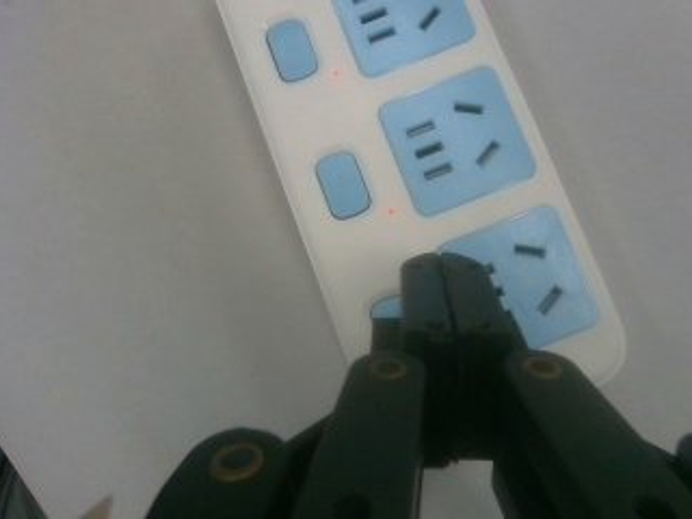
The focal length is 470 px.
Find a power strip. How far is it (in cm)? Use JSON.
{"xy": [416, 167], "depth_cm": 12.7}
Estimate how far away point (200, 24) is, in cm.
16.3
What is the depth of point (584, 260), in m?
0.123
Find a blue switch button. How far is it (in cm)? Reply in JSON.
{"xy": [288, 37], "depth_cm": 13.2}
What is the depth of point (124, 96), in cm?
16.2
